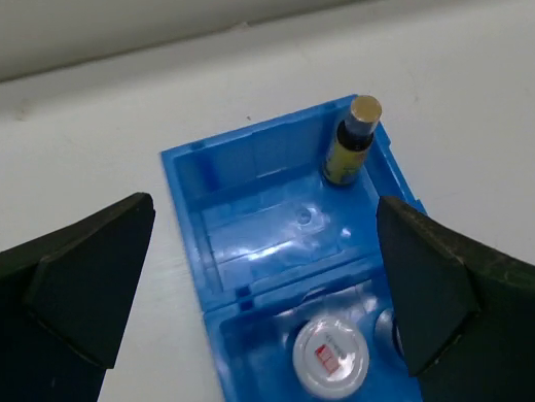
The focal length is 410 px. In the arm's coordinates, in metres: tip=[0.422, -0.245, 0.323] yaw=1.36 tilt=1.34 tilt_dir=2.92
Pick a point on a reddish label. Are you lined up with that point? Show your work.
Reddish label: pixel (324, 355)
Going straight down, the gripper lands at: (261, 287)
Gap right in the image: about 0.052 m
Gap up in the image: about -0.050 m
Image right, in the arm's axes = (cos(yaw), sin(yaw)) = (cos(1.36), sin(1.36)) = (0.209, 0.978)
Image up, in the arm's axes = (-sin(yaw), cos(yaw)) = (-0.978, 0.209)
Move = gap right * image right + gap up * image up = 0.052 * (0.209, 0.978) + (-0.050) * (-0.978, 0.209) = (0.060, 0.040) m
New position = tip + move = (0.422, -0.245) + (0.060, 0.040) = (0.482, -0.205) m
Length of the move = sqrt(0.060^2 + 0.040^2) = 0.072 m
Lined up (within 0.02 m)? 0.072 >= 0.02, so no
